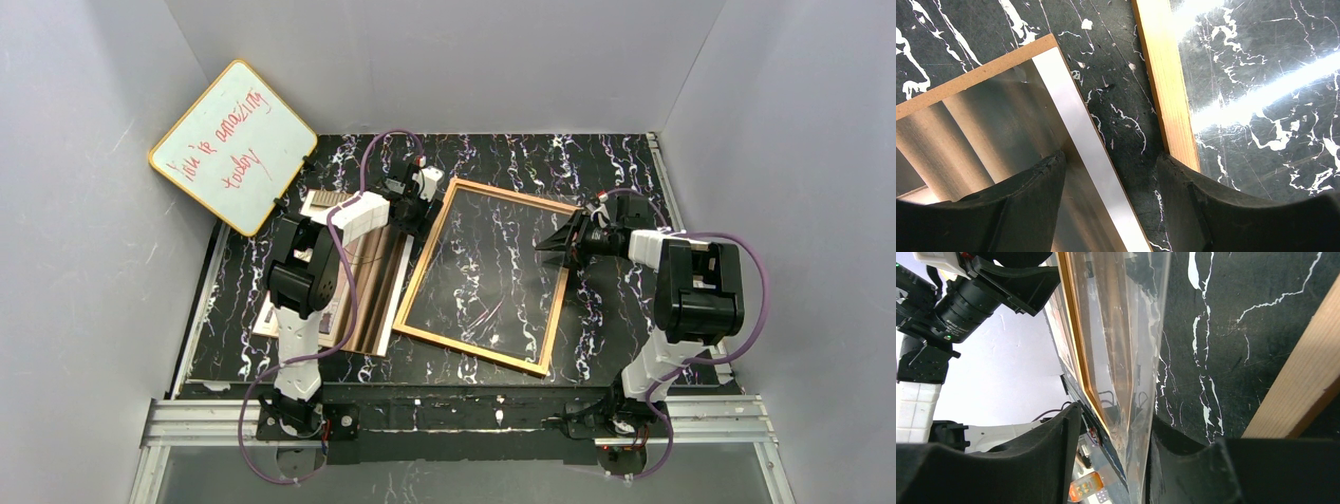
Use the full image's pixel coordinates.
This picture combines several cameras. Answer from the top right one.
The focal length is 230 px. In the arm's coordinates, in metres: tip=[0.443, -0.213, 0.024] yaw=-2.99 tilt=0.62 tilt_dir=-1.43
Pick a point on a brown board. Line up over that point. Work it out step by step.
Brown board: at (974, 73)
Spot straight below the gripper: (1110, 153)
Offset right in the picture ≈ -0.083 m
Offset up in the picture ≈ 0.051 m
Picture right, in the arm's axes = (cos(yaw), sin(yaw)) = (cos(-2.99), sin(-2.99)) = (-0.989, -0.151)
Picture up, in the arm's axes = (-sin(yaw), cos(yaw)) = (0.151, -0.989)
Move = offset right × picture right + offset up × picture up = -0.083 × (-0.989, -0.151) + 0.051 × (0.151, -0.989) = (0.090, -0.038) m
New position = tip + move = (0.443, -0.213) + (0.090, -0.038) = (0.533, -0.251) m
Distance to move = √(0.090² + (-0.038)²) = 0.098 m
Lined up to begin with (within 0.02 m)? 0.098 ≥ 0.02, so no
